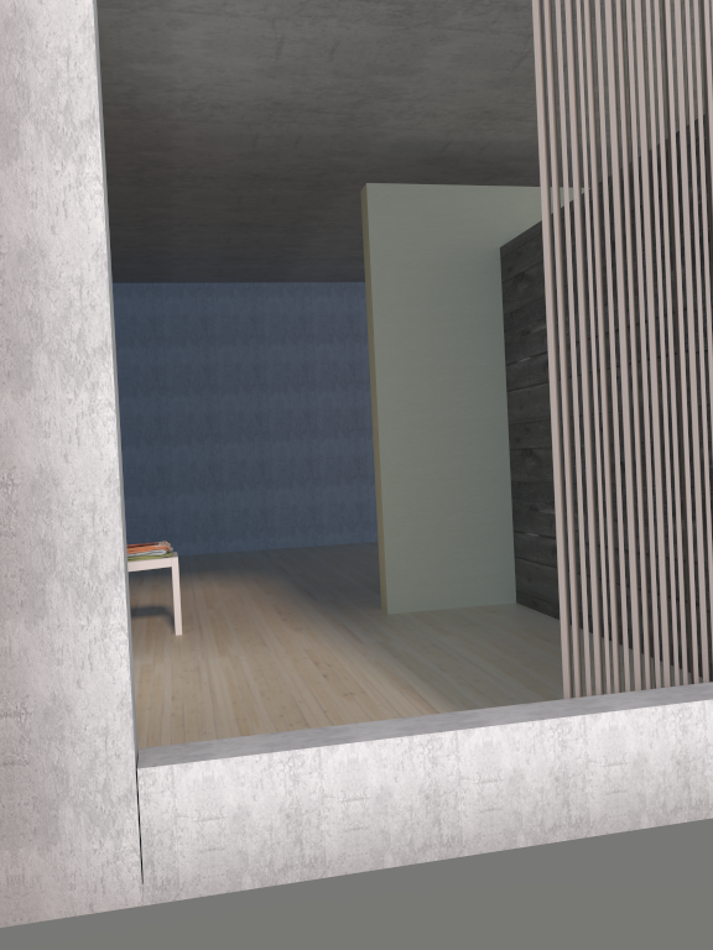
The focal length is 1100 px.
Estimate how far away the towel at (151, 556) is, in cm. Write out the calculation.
Edge pixels: (127, 558), (176, 554)
Actual size ≈ 27.3 cm
Size in pixels = sqrt((176 - 127)^2 + (558 - 554)^2) = 49 px
Depth = focal length * actual size / size in pixels = 1100 * 27.3 / 49 = 612.9 cm
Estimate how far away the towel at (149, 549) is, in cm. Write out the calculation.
Edge pixels: (126, 551), (172, 547)
Actual size ≈ 25.8 cm
Size in pixels = sqrt((172 - 126)^2 + (551 - 547)^2) = 46 px
Depth = focal length * actual size / size in pixels = 1100 * 25.8 / 46 = 617.0 cm
